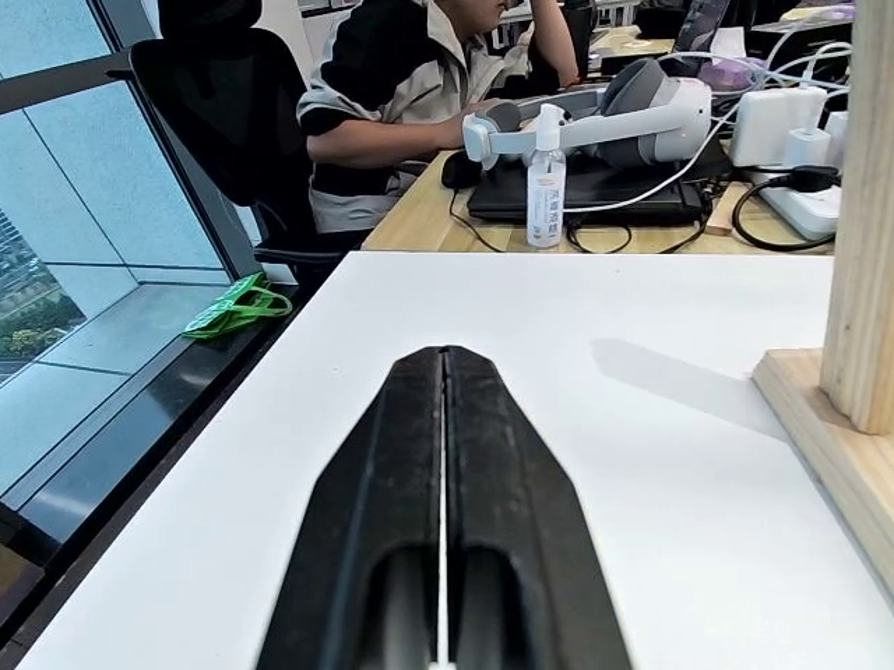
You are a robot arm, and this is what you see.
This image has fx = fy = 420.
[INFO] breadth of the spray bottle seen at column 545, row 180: 3.8 centimetres
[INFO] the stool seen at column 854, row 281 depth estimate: 19.3 centimetres
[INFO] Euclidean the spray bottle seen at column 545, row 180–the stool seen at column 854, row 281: 29.1 centimetres
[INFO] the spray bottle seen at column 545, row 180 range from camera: 43.4 centimetres
